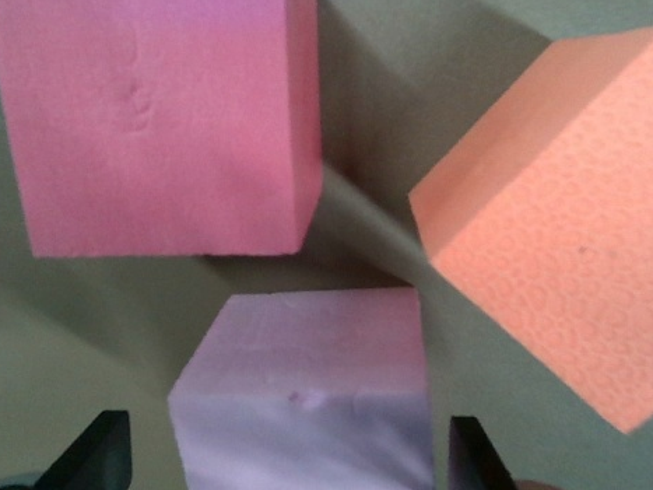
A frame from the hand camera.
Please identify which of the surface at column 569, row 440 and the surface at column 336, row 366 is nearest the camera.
the surface at column 336, row 366
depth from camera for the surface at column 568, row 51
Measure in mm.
132 millimeters
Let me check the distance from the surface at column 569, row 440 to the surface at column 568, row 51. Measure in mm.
131 millimeters
